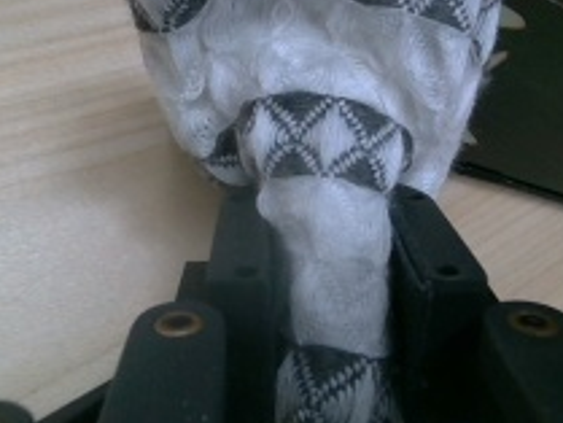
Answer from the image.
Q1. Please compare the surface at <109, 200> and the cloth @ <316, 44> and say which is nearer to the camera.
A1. cloth @ <316, 44>

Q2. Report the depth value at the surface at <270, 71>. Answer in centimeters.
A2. 8.0

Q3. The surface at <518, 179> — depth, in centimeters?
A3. 16.5

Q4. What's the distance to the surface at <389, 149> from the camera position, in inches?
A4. 3.3

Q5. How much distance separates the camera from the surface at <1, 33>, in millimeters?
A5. 123

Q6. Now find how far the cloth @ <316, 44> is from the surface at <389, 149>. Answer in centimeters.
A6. 1.8

